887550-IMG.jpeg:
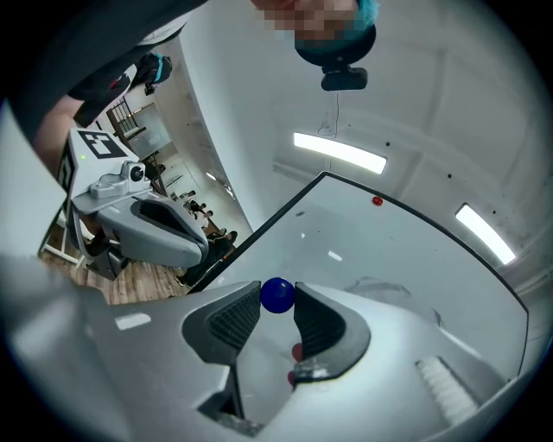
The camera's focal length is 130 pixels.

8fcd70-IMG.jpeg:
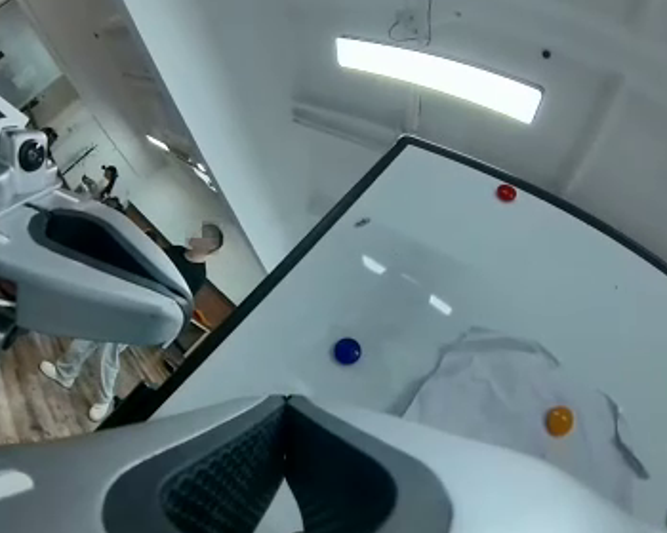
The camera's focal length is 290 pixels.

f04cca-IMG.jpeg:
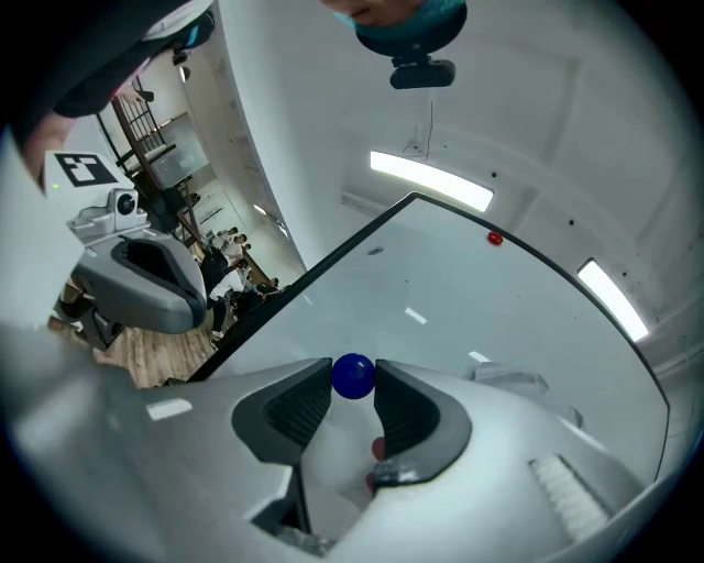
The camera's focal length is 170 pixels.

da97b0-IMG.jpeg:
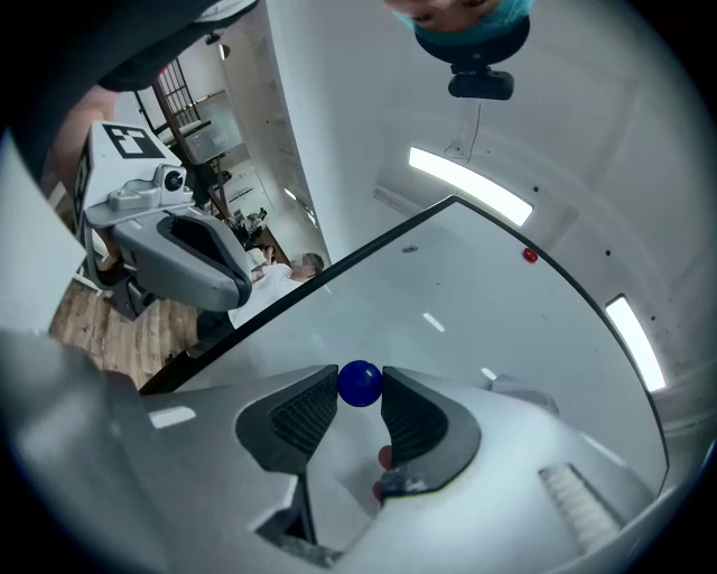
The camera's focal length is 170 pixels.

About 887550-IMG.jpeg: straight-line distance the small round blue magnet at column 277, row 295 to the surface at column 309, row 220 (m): 0.241
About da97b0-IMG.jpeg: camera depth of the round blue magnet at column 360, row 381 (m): 0.108
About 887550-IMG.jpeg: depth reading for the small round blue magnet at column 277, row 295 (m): 0.100
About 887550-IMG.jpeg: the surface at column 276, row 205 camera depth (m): 4.545
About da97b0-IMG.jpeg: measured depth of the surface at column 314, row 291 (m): 0.224
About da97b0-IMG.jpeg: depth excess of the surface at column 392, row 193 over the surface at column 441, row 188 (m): 0.724
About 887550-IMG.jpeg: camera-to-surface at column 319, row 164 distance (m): 2.627
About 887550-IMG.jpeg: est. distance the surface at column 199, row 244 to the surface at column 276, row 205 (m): 4.460
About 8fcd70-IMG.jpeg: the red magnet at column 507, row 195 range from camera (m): 0.419
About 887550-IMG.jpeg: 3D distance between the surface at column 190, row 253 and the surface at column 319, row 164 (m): 2.967
